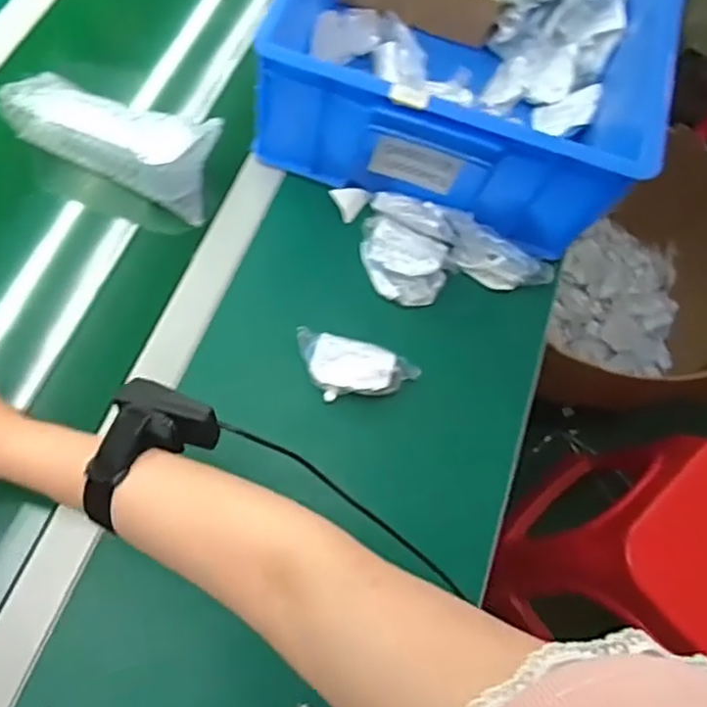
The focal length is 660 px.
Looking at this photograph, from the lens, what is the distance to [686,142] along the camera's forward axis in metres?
1.269

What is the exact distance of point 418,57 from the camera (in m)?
0.709

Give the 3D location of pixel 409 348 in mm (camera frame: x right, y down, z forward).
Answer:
(54, -9, 692)

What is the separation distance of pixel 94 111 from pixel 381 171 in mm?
289

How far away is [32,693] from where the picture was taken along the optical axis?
1.584 ft

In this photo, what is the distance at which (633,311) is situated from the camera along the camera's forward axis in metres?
1.367

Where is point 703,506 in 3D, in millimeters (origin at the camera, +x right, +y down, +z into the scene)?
(451, 192, 965)

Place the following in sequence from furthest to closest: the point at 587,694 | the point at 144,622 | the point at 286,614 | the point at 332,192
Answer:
the point at 332,192, the point at 144,622, the point at 286,614, the point at 587,694

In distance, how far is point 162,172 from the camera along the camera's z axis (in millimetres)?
593

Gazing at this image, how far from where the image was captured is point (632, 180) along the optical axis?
0.544 metres

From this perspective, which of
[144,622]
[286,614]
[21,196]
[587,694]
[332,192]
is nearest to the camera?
[587,694]

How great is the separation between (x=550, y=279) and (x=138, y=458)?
1.414ft

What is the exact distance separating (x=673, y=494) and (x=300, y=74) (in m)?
0.756

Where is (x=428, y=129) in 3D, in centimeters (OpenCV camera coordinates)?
(6.2, -19.2, 55.4)

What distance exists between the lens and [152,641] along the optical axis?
0.528m

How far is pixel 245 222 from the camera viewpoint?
0.639 m

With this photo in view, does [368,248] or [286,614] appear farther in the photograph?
[368,248]

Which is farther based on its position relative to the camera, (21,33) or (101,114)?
(21,33)

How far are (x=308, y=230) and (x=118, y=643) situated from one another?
40.2 centimetres

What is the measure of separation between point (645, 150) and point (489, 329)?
0.725ft

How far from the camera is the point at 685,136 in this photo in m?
1.270

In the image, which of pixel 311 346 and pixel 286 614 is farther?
pixel 311 346

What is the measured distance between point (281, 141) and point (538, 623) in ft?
2.839
